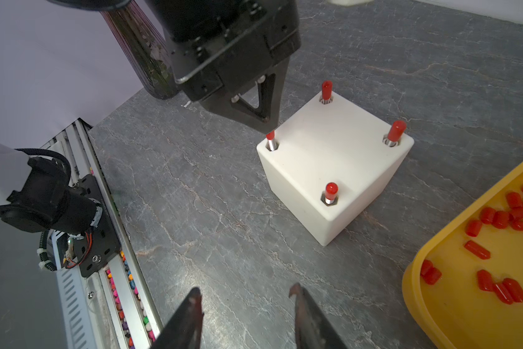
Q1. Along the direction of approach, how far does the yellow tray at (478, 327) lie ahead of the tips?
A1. 6.3 cm

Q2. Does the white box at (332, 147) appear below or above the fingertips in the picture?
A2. above

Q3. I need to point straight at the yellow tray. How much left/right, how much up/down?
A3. 22.5 cm right / 12.3 cm down

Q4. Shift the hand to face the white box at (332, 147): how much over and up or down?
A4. 8.4 cm right / 2.3 cm up

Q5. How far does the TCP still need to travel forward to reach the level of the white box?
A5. 13.9 cm

